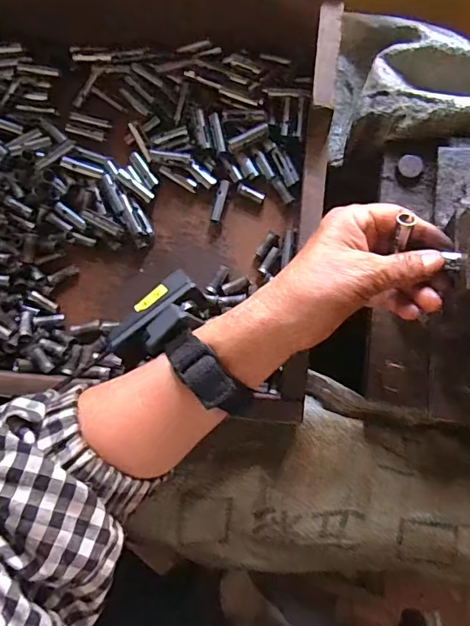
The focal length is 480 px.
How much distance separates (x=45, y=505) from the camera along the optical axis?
27.3cm

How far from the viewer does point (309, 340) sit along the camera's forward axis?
12.47 inches

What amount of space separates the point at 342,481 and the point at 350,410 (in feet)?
0.18

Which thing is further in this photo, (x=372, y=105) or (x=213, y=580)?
(x=213, y=580)

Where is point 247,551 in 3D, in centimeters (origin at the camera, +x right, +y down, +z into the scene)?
(1.2, 20.2, 42.0)

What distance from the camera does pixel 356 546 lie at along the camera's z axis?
386 mm

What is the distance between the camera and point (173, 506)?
408mm

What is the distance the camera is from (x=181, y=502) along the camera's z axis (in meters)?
0.41

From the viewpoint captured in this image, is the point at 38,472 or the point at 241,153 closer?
the point at 38,472

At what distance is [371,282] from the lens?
0.29m

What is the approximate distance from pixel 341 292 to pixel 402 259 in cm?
4.9

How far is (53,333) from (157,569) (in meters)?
0.28

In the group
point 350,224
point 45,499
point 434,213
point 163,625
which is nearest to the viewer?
point 45,499

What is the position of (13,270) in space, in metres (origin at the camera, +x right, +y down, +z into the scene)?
(-0.187, -0.037, 0.421)

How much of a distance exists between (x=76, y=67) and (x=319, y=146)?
0.809 feet

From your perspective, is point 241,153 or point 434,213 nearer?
point 434,213

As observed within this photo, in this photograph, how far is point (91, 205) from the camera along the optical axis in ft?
1.40

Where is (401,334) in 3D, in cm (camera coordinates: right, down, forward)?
(12.7, 1.6, 35.9)

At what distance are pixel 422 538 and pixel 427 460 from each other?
0.06 meters

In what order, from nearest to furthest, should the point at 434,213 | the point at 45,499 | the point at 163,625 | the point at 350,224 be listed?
the point at 45,499
the point at 350,224
the point at 434,213
the point at 163,625

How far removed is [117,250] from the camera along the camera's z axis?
424mm

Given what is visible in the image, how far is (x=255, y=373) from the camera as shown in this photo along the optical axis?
0.32 metres

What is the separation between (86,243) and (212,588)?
0.38 meters
